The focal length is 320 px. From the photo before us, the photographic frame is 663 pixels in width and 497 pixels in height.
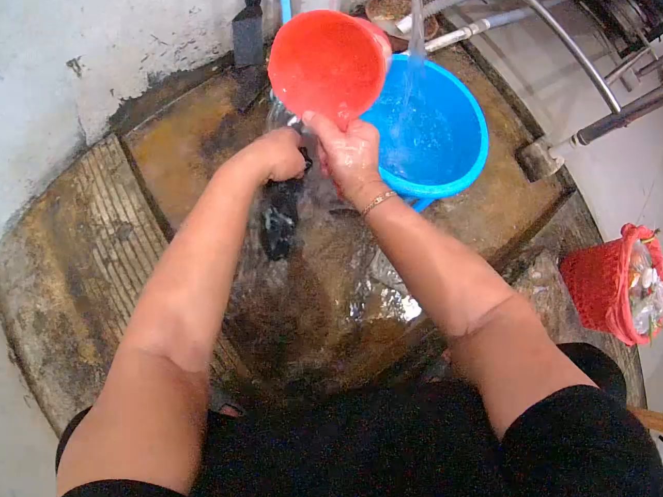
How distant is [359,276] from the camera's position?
0.69 meters

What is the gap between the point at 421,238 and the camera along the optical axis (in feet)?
1.05

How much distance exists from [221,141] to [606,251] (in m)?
0.90

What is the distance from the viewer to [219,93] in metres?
0.67

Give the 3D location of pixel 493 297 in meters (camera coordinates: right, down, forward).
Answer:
(0.159, 0.047, 0.282)

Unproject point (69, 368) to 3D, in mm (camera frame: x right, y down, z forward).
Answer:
(-593, 258, 493)

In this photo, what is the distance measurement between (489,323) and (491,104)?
791 mm

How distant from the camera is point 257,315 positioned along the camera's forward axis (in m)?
0.65

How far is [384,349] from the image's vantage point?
2.209ft

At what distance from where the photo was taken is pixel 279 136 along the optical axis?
0.34 m

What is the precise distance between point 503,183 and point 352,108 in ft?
1.94

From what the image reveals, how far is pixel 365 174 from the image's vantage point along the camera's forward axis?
353mm

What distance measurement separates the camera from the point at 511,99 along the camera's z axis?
2.518 feet

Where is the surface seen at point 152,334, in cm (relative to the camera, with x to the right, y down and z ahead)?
(-14.7, 6.9, 22.4)

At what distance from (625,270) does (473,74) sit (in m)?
0.69

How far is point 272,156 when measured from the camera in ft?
1.04

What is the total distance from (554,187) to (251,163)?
34.85 inches
